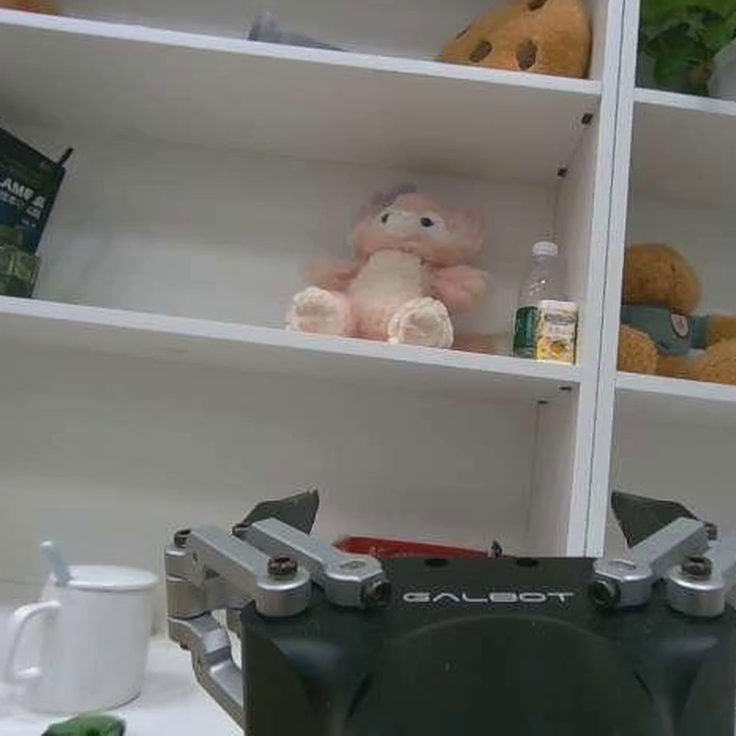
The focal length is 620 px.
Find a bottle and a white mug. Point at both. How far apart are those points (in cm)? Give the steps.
Bottle: at (540, 286), depth: about 78.4 cm
White mug: at (93, 626), depth: about 47.6 cm
Offset in the image plane: about 49.9 cm
Depth offset = 78.4 - 47.6 = 30.8 cm
Distance = sqrt(offset in the image plane^2 + depth offset^2) = sqrt(49.9^2 + 30.8^2) = 58.6 cm
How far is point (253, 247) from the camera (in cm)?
92.4
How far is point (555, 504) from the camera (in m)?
0.717
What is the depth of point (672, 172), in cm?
87.2
